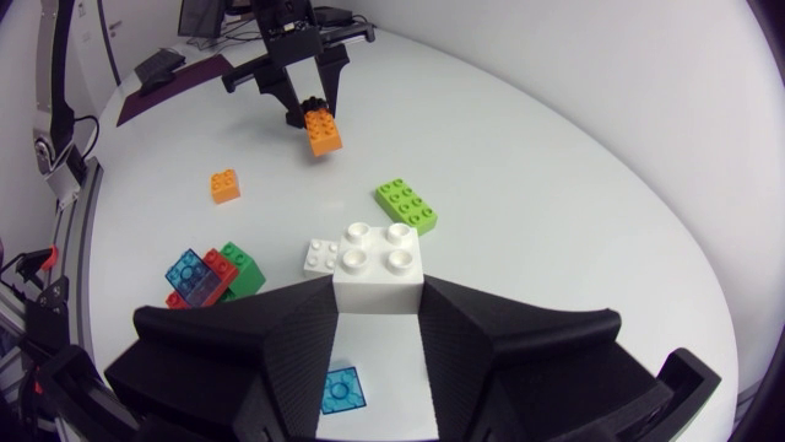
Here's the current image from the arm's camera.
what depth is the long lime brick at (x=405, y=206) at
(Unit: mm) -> It's roughly 272 millimetres from the lens.
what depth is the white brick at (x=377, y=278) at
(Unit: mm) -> It's roughly 94 millimetres from the lens.
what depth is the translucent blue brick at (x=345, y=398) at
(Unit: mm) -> It's roughly 156 millimetres from the lens.
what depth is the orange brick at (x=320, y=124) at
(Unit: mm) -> It's roughly 297 millimetres from the lens.
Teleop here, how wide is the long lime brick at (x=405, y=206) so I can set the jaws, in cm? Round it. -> Roughly 3 centimetres.
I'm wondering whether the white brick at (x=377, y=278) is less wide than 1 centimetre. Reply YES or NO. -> NO.
